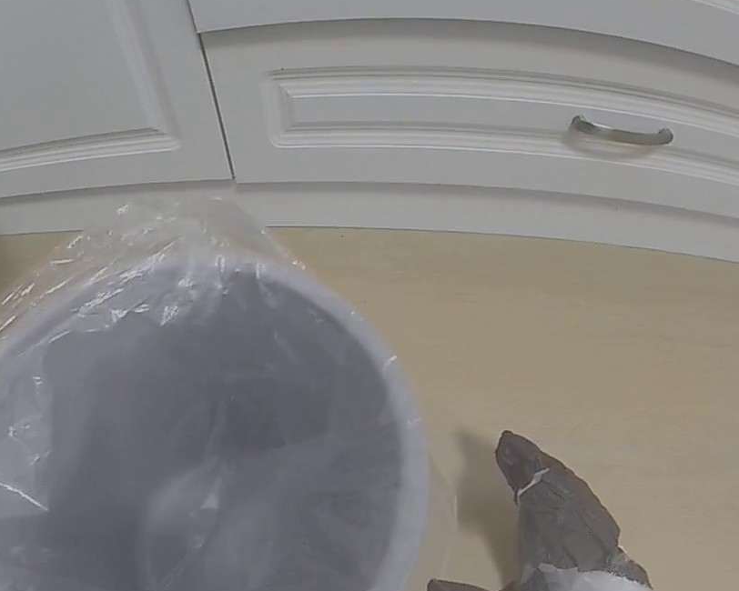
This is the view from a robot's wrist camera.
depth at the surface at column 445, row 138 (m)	0.487
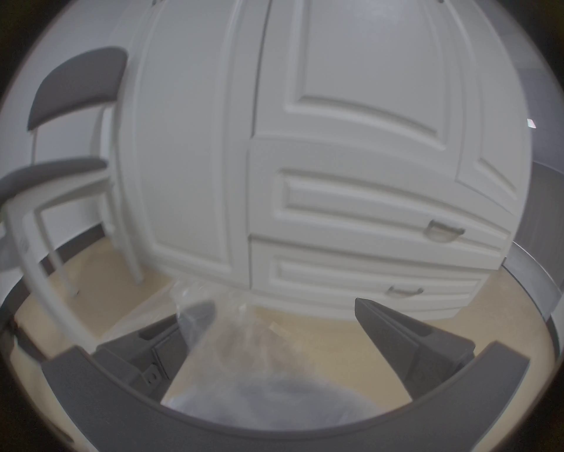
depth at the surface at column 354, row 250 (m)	0.271
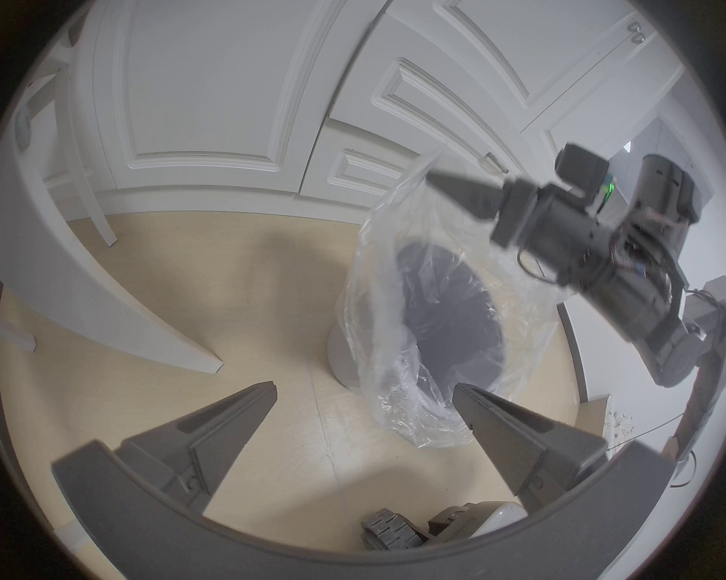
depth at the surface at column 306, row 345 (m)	0.360
